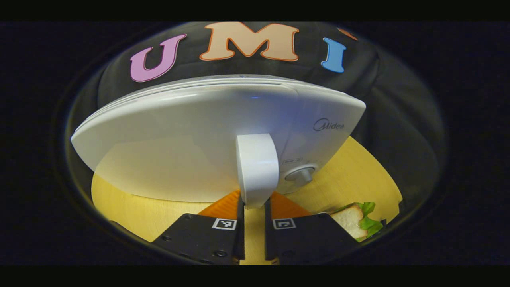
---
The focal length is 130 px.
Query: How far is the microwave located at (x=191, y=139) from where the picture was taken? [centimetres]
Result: 8.6
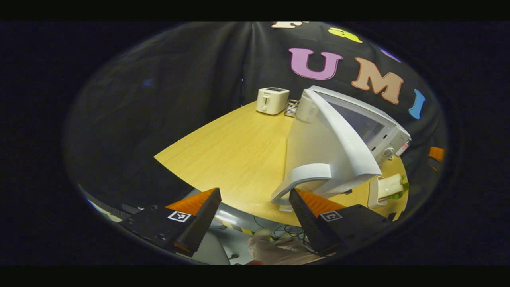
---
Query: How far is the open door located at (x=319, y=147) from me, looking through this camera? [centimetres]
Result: 16.4
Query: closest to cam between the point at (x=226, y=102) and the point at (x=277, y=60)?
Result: point at (x=277, y=60)
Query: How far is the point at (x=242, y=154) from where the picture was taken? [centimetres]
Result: 39.5
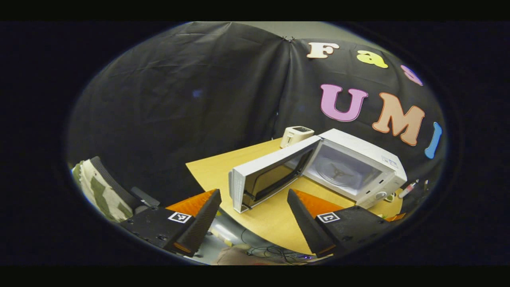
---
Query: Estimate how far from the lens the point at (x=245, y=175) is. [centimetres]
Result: 22.5
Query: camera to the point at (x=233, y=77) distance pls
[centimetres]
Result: 61.6
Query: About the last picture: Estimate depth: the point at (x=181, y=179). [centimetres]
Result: 69.9
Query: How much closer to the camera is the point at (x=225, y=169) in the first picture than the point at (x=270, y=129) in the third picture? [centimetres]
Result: 90.8
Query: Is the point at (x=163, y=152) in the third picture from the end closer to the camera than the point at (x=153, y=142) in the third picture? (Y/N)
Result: Y.
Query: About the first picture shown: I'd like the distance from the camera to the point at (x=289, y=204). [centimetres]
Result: 10.3
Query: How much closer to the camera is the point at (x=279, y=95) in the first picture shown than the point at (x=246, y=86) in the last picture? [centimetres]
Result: 62.0
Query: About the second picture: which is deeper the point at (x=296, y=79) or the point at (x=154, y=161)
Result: point at (x=296, y=79)
